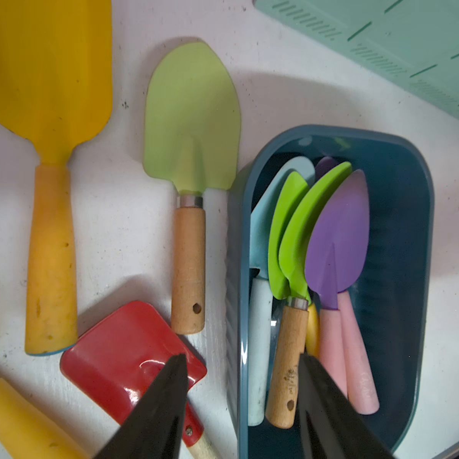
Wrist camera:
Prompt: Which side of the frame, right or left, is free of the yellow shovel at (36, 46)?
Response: Right

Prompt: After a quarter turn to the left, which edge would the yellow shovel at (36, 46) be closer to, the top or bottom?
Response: Bottom

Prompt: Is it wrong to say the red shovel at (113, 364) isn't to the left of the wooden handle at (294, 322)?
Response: Yes

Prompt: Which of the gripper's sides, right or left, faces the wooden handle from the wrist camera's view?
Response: Right

